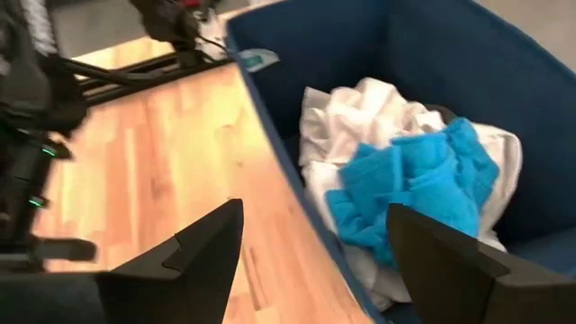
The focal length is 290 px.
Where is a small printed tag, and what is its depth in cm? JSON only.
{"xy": [258, 58], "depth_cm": 41.1}
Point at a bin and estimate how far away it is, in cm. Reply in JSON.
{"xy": [463, 63], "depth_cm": 37.7}
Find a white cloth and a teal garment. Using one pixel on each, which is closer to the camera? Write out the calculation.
White cloth: pixel (364, 113), depth ≈ 40.7 cm
Teal garment: pixel (433, 174), depth ≈ 25.0 cm
Depths: 25.0 < 40.7
Answer: teal garment
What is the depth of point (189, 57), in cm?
65.9
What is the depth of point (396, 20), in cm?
42.7
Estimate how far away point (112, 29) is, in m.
2.005
